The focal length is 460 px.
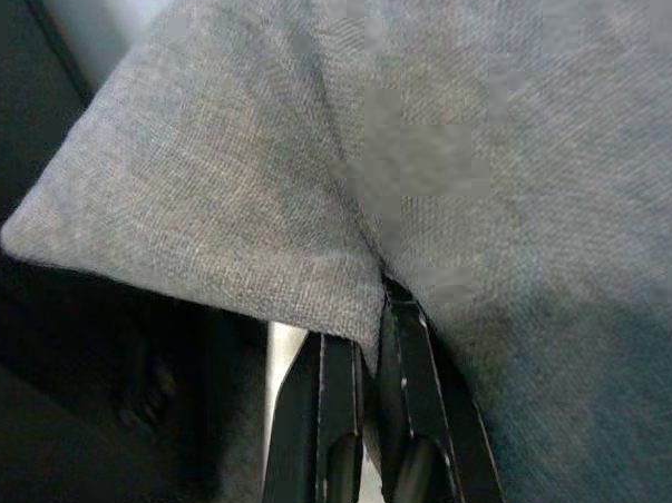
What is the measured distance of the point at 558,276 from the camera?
0.227ft

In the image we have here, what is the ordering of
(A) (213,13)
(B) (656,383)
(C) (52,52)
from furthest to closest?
1. (C) (52,52)
2. (A) (213,13)
3. (B) (656,383)

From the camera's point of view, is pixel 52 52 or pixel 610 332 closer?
pixel 610 332

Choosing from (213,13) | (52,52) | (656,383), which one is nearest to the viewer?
(656,383)

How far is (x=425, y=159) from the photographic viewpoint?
0.084 m

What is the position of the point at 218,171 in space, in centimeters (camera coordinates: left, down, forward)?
(2.1, -1.4, 8.2)

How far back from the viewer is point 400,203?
87 millimetres

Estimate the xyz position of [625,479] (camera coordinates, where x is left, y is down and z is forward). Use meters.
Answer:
(-0.042, 0.033, 0.067)

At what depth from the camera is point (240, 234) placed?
0.260 feet

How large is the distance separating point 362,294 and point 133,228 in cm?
4.2

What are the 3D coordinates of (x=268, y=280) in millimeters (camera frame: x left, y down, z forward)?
(12, 5, 78)

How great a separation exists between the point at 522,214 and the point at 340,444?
1.78 inches

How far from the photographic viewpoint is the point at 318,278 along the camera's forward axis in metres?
0.081

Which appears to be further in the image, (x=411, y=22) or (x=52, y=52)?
(x=52, y=52)

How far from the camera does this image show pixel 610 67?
72 mm

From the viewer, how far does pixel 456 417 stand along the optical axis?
0.069 metres

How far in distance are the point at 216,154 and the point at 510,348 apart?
6.1 cm

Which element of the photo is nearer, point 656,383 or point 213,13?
point 656,383

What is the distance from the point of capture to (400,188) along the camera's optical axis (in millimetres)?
86

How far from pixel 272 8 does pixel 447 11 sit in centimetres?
3.8

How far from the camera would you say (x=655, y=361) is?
6.7 cm
